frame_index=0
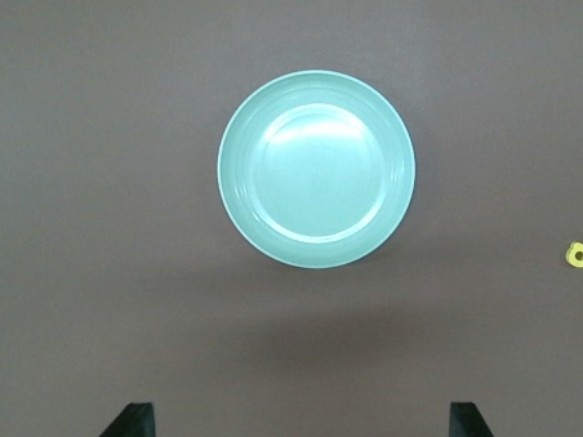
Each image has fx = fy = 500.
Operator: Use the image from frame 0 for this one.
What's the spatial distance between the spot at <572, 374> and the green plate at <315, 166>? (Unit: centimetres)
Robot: 36.8 cm
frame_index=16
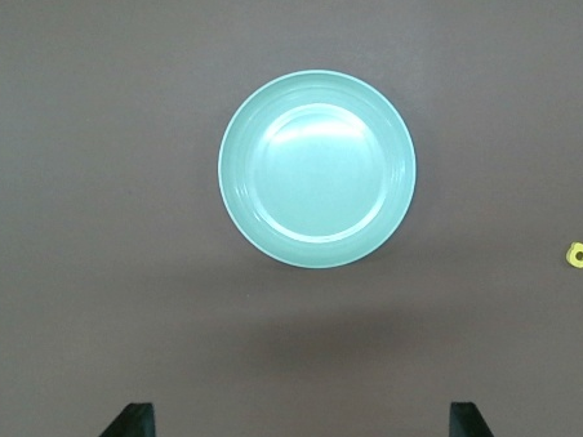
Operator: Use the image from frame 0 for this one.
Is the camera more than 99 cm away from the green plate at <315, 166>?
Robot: no
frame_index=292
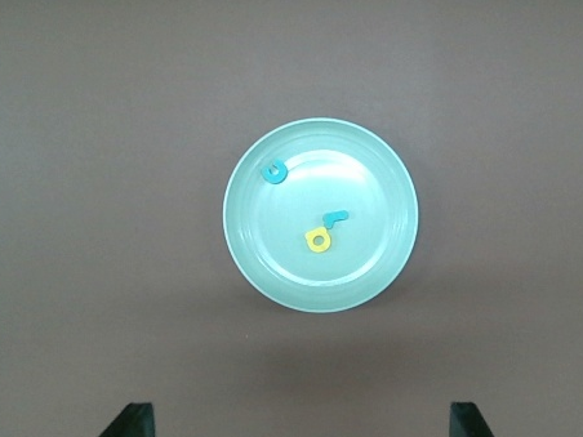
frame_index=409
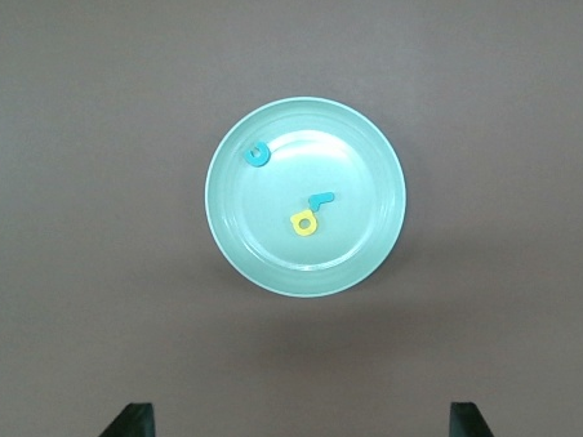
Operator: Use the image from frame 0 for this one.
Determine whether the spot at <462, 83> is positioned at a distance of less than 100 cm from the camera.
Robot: yes
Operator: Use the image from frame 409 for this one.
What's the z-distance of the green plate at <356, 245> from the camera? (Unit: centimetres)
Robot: 51.0 cm
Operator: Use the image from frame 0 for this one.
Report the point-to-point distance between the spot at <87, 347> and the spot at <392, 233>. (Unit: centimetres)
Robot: 35.7 cm
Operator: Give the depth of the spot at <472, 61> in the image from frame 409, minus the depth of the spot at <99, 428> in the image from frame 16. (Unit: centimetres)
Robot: -9.1 cm
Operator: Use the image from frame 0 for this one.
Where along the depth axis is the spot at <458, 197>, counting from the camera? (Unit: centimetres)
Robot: 51.8 cm
